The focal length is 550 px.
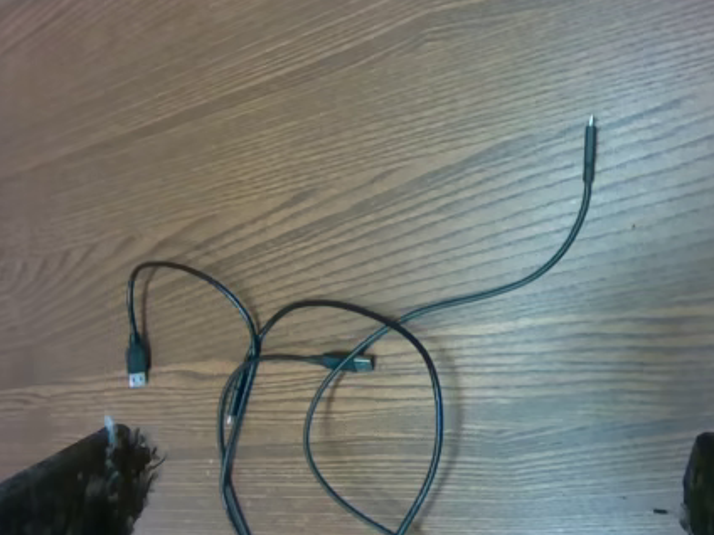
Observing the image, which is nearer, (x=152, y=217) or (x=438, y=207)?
(x=438, y=207)

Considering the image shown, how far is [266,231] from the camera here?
44.6cm

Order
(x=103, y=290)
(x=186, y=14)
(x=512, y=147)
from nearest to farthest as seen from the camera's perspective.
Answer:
(x=512, y=147) → (x=186, y=14) → (x=103, y=290)

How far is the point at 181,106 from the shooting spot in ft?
1.583

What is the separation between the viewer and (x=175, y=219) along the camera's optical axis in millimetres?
489

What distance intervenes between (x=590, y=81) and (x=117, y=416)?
487 mm

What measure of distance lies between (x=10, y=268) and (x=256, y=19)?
1.189 ft

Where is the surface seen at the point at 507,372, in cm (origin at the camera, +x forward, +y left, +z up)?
(36.0, -10.2, -7.1)

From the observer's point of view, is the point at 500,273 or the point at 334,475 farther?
the point at 334,475

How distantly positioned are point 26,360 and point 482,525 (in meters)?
0.472

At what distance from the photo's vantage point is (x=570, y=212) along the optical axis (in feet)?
1.108

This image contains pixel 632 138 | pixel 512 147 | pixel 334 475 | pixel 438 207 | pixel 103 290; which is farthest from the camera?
pixel 103 290

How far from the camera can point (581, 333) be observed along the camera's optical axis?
1.106 feet

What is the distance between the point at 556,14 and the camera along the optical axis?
33.7 centimetres

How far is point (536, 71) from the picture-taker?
0.344 metres

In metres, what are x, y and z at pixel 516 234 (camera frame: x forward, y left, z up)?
(0.355, -0.107, 0.022)

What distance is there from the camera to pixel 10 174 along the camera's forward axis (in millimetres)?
586

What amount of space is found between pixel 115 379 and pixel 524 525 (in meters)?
0.379

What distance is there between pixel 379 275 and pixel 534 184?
12.8 centimetres

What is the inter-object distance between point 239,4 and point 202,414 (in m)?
0.341

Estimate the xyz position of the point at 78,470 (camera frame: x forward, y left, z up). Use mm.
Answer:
(82, 39, -29)

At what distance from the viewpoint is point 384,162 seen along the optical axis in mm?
397
